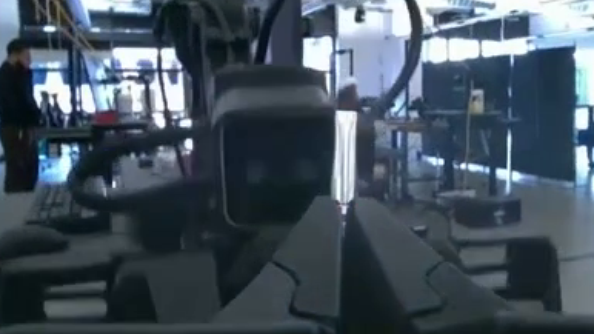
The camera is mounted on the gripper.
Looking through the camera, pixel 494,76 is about 4.71 m away.
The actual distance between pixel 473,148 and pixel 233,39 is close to 4.63 m.
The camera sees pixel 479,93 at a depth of 4.70 m.
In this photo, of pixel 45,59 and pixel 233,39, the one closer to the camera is pixel 233,39.
